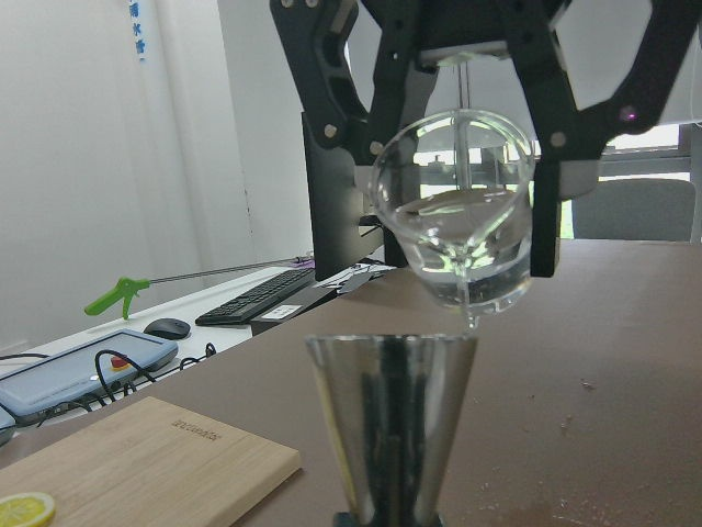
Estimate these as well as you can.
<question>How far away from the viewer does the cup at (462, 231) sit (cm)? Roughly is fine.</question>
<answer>Its depth is about 16cm.</answer>
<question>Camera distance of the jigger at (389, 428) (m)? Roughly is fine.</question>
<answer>Approximately 0.13m.</answer>
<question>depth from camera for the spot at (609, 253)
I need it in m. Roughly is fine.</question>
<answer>It's about 1.09m away.</answer>
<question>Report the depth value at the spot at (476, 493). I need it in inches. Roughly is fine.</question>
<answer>It's about 16in away.</answer>
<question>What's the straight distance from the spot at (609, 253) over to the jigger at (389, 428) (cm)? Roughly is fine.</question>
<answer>110cm</answer>
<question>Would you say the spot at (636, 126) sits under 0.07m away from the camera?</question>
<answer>no</answer>
